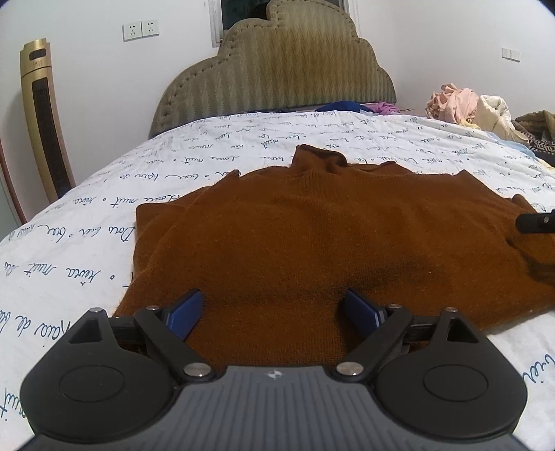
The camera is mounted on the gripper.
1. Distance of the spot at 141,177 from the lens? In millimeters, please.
Approximately 332 millimeters.
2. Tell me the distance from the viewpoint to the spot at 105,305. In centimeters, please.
Approximately 15.1 centimeters.
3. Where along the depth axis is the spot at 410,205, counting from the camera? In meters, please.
Approximately 0.223 meters.
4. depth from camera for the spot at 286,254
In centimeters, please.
Approximately 17.3 centimeters.
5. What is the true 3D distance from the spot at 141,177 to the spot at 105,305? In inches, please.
Approximately 9.2 inches.
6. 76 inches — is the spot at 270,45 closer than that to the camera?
Yes.
